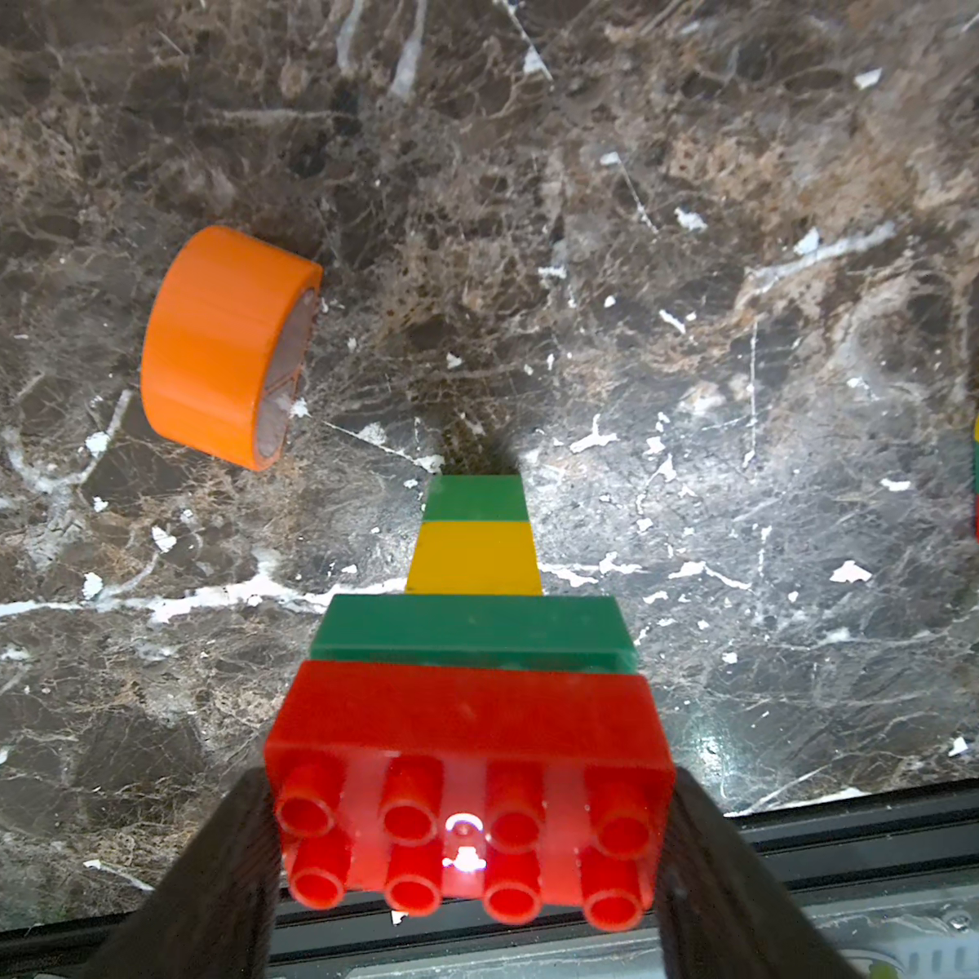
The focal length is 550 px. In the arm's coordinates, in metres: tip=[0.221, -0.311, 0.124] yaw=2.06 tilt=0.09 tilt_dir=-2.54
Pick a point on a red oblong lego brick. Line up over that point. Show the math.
Red oblong lego brick: at (573, 728)
Where the gripper would land: (461, 801)
Offset right in the image ≈ 0.019 m
Offset up in the image ≈ 0.016 m
Image right, in the arm's axes = (cos(yaw), sin(yaw)) = (cos(2.06), sin(2.06)) = (-0.470, 0.883)
Image up, in the arm's axes = (-sin(yaw), cos(yaw)) = (-0.883, -0.470)
Move = offset right × image right + offset up × image up = 0.019 × (-0.470, 0.883) + 0.016 × (-0.883, -0.470) = (-0.023, 0.009) m
Target = tip + move = (0.221, -0.311) + (-0.023, 0.009) = (0.198, -0.302) m
Length of the move = √((-0.023)² + 0.009²) = 0.025 m
Lined up already (within 0.02 m)? 0.025 ≥ 0.02, so no
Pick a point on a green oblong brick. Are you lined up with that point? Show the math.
Green oblong brick: at (551, 634)
Where the gripper would land: (461, 801)
Offset right in the image ≈ 0.018 m
Offset up in the image ≈ 0.017 m
Image right, in the arm's axes = (cos(yaw), sin(yaw)) = (cos(2.06), sin(2.06)) = (-0.470, 0.883)
Image up, in the arm's axes = (-sin(yaw), cos(yaw)) = (-0.883, -0.470)
Move = offset right × image right + offset up × image up = 0.018 × (-0.470, 0.883) + 0.017 × (-0.883, -0.470) = (-0.023, 0.008) m
Target = tip + move = (0.221, -0.311) + (-0.023, 0.008) = (0.198, -0.303) m
Length of the move = √((-0.023)² + 0.008²) = 0.024 m
Lined up (within 0.02 m)? 0.024 ≥ 0.02, so no
